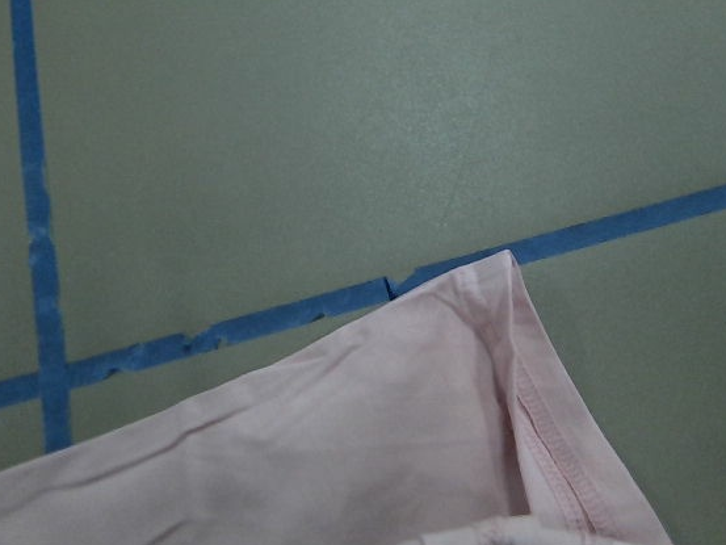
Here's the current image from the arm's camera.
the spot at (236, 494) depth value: 202 mm.
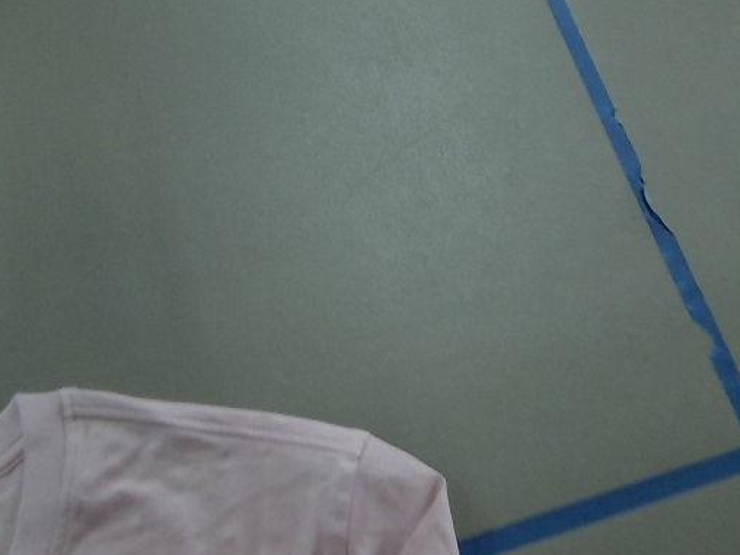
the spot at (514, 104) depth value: 351 mm.
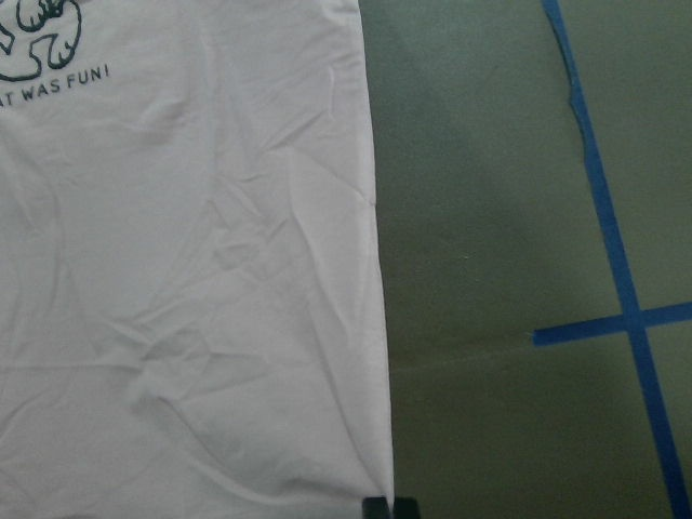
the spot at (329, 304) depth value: 244 mm.
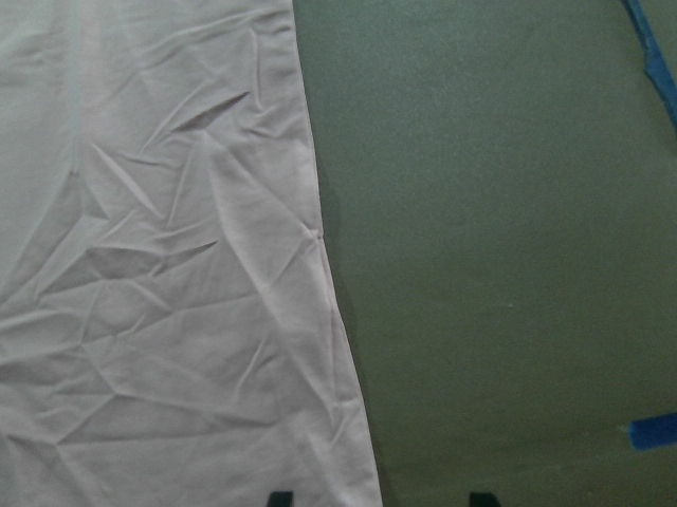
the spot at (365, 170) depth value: 216 mm.
